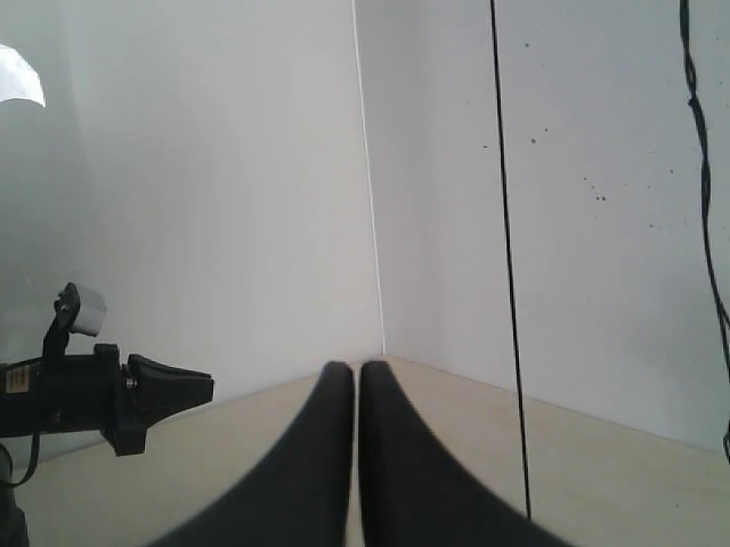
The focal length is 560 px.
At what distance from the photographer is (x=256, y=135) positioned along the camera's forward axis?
3.159 ft

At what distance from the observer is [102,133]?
807mm

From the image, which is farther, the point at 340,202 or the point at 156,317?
the point at 340,202

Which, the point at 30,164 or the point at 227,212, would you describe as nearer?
the point at 30,164

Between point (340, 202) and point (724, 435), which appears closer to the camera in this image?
point (724, 435)

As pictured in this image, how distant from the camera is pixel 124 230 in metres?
0.83

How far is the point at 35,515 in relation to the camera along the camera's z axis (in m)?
0.66

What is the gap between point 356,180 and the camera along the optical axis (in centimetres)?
110.6

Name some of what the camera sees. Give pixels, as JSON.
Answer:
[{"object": "string", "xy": [511, 286]}]

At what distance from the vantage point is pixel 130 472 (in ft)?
2.47

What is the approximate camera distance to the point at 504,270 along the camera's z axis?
88.8 cm

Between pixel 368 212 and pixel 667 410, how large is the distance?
2.050 feet

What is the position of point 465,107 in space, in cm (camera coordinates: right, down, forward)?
(16.3, -22.8, 89.5)

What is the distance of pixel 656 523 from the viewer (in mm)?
556

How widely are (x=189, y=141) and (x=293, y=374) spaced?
0.46m

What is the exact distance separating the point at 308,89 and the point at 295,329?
0.44 m

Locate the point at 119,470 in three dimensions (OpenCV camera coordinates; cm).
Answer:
(-32.8, 29.5, 76.2)

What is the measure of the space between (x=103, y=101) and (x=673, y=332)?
81.7cm
